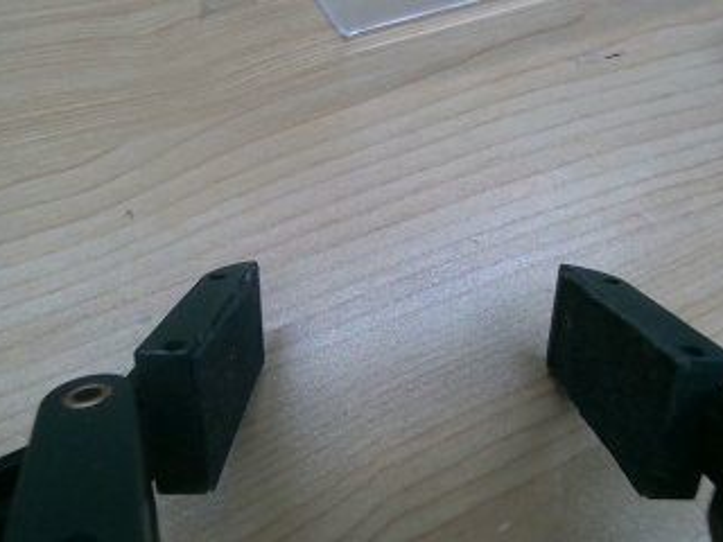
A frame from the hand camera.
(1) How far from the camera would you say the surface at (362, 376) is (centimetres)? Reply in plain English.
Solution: Its depth is about 10.5 centimeters.
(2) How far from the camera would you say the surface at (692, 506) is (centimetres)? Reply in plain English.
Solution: Its depth is about 8.1 centimeters.
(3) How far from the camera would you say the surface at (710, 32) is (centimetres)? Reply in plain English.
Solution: Its depth is about 16.5 centimeters.
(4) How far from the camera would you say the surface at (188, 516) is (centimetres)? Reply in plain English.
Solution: Its depth is about 9.2 centimeters.
